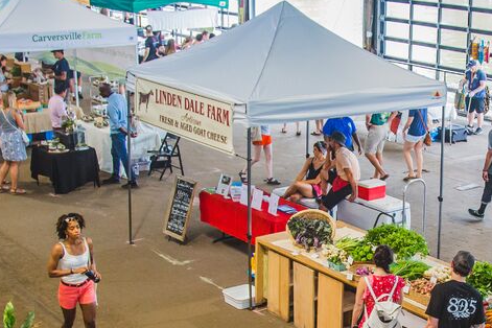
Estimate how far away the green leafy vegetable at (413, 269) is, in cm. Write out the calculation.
Edges: (392, 268), (429, 268)
Real span ≈ 32.8 cm
Span in the image = 429 - 392 = 37 px
Focal length ≈ 920 px
Distance from the camera = focal length · real span / span in the image = 920 · 32.8 / 37 = 815.6 cm
